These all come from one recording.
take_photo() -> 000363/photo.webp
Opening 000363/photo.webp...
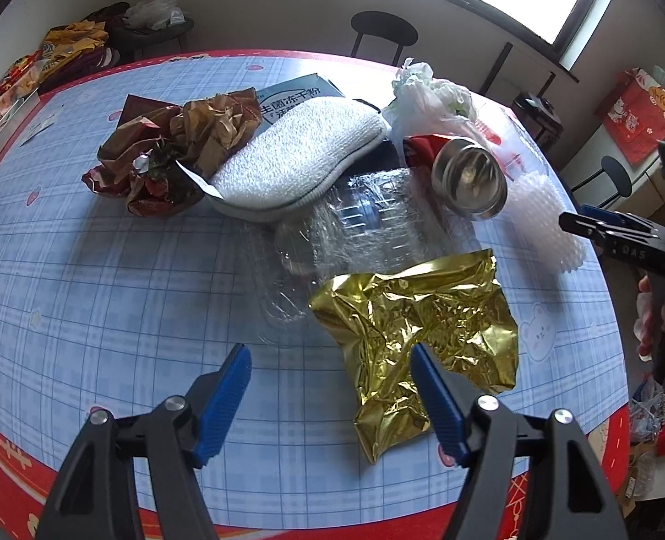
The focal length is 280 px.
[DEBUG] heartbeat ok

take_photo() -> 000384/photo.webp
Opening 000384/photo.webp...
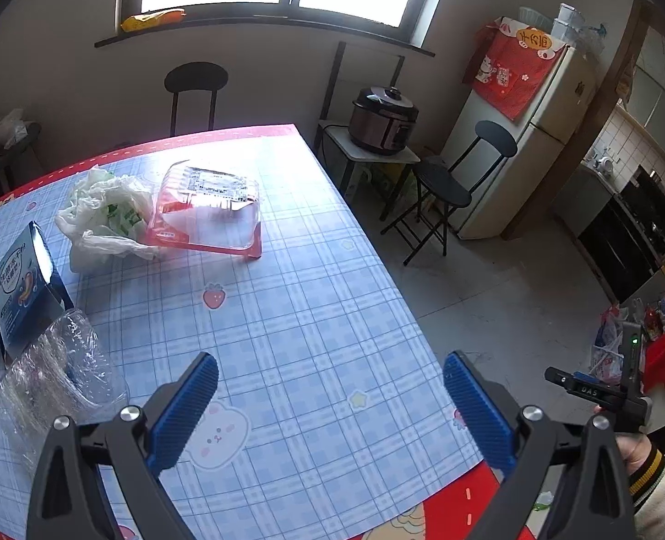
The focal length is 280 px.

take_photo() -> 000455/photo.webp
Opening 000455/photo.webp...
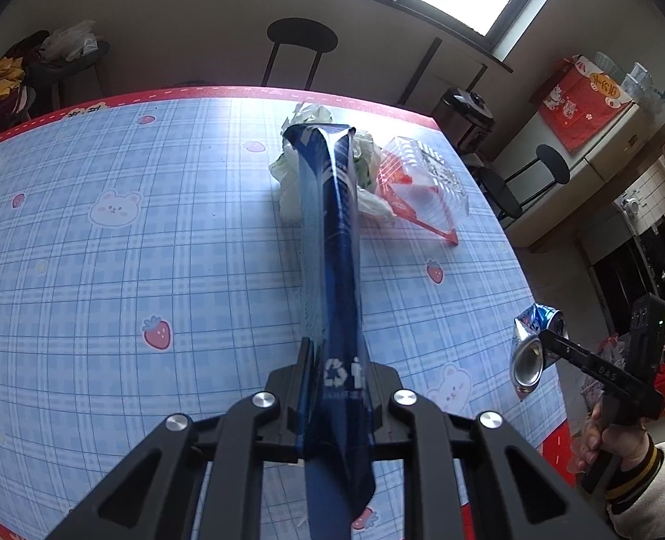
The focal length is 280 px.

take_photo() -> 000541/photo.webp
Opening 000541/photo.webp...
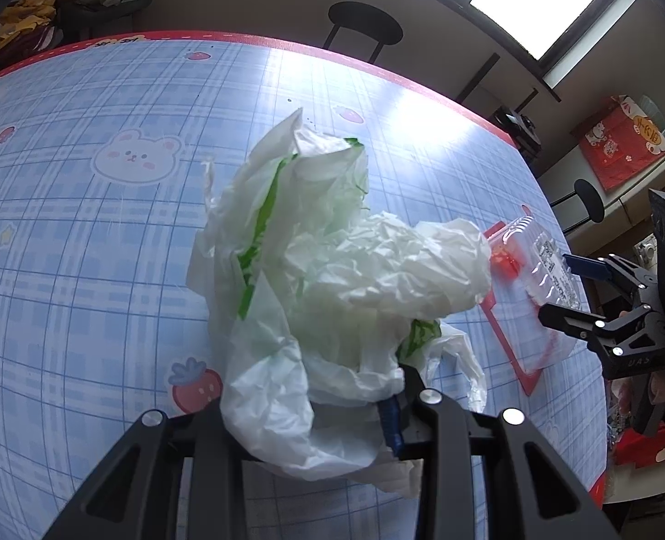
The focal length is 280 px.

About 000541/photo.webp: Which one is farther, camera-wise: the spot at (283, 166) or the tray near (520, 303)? Probably the tray near (520, 303).
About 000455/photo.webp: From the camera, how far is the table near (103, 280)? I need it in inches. Approximately 7.7 inches.
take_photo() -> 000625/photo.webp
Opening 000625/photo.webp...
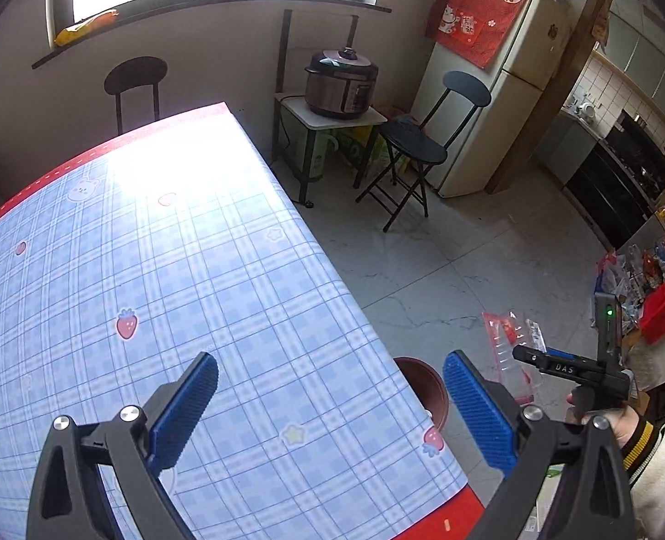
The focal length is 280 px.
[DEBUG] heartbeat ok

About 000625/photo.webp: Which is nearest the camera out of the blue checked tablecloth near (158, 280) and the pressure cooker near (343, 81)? The blue checked tablecloth.
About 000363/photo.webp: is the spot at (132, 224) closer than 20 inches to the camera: Yep.
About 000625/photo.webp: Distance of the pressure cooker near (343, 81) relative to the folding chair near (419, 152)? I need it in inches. Straight line: 15.7 inches.
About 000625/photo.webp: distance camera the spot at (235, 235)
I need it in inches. The spot at (235, 235) sits about 10.9 inches away.
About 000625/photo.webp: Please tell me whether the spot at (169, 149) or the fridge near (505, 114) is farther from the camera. The fridge near (505, 114) is the more distant one.
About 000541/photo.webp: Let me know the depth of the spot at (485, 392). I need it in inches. It's about 6.1 inches away.
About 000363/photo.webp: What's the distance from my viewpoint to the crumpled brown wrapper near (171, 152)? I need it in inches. 7.0 inches, roughly.
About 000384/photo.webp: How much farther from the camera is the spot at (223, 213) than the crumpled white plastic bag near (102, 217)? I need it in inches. Approximately 4.9 inches.
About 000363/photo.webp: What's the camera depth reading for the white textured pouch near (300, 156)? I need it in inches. It's 6.9 inches away.
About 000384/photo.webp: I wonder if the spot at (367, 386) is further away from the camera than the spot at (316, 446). Yep.
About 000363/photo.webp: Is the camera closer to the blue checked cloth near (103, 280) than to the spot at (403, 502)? Nope.
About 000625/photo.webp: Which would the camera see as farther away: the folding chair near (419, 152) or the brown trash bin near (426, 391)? The folding chair, it's more distant.
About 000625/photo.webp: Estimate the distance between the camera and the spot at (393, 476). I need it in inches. About 7.0 inches from the camera.
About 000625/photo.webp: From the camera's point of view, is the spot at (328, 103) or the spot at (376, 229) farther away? The spot at (376, 229) is the farther one.
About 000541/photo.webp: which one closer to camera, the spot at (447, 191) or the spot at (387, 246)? The nearer one is the spot at (387, 246).
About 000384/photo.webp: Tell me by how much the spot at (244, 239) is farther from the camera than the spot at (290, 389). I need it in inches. by 3.6 inches
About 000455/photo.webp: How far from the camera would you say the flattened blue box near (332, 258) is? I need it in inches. About 3.4 inches.
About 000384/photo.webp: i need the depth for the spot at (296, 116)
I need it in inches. Roughly 48.9 inches from the viewpoint.
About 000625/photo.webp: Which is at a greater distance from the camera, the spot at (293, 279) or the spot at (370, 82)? The spot at (370, 82) is further away.
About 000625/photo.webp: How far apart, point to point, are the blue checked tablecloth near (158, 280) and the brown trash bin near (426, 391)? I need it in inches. Straight line: 29.7 inches.
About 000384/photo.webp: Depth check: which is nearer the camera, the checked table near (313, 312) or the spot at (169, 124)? It's the checked table near (313, 312).
